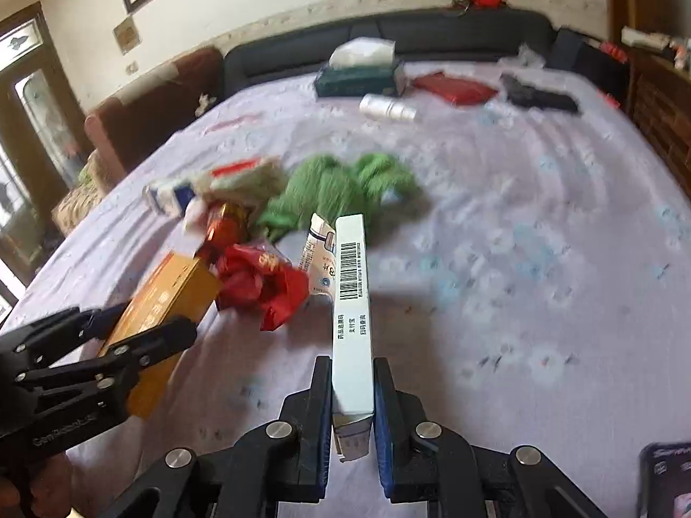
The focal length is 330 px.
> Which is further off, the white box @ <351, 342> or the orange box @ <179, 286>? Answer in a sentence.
The more distant is the orange box.
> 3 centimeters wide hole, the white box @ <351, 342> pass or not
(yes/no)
yes
